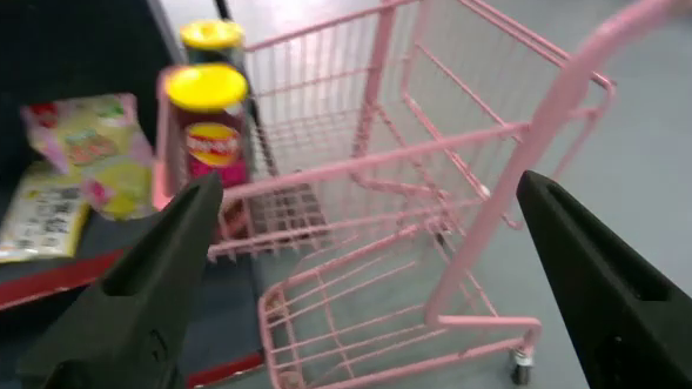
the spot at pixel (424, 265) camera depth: 107.1 centimetres
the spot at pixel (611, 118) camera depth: 157.3 centimetres
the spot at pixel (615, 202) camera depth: 127.9 centimetres
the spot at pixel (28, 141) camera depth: 74.7 centimetres
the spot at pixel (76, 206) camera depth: 66.5 centimetres
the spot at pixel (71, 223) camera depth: 64.1 centimetres
